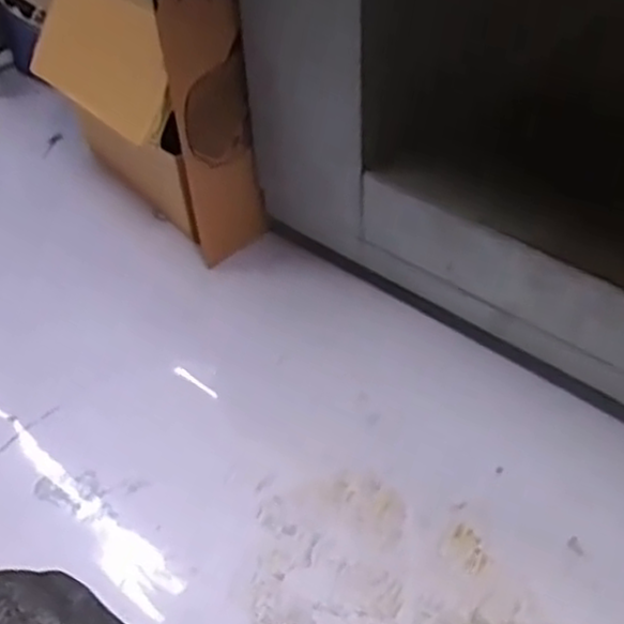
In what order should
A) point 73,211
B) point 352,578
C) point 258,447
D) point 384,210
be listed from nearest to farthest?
point 352,578
point 258,447
point 384,210
point 73,211

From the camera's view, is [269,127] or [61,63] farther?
[61,63]

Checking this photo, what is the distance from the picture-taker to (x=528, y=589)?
0.395m

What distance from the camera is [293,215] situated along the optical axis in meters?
0.588

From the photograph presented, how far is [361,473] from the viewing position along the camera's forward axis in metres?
0.451

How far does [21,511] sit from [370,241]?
0.282m

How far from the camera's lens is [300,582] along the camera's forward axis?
1.317 feet

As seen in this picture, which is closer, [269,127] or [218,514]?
[218,514]

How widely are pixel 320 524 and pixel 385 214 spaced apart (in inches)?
7.71

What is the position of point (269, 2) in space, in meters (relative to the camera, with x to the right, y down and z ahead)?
(-0.026, -0.179, 0.510)

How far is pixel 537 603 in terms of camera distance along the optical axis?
1.276ft

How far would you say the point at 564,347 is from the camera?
1.513ft

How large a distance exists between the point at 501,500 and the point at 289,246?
0.828 ft

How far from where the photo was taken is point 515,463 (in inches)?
17.80

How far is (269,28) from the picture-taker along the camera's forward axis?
51.7 cm

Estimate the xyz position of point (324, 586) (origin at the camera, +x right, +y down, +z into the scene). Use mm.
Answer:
(7, 136, 400)

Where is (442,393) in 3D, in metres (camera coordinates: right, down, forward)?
(0.077, 0.049, 0.493)

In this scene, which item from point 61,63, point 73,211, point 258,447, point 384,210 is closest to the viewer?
point 258,447

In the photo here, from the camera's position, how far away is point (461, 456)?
45.5 cm

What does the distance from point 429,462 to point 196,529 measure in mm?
133

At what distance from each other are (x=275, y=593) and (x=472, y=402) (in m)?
0.167

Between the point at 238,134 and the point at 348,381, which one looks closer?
the point at 348,381

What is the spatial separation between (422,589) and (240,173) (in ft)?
1.015
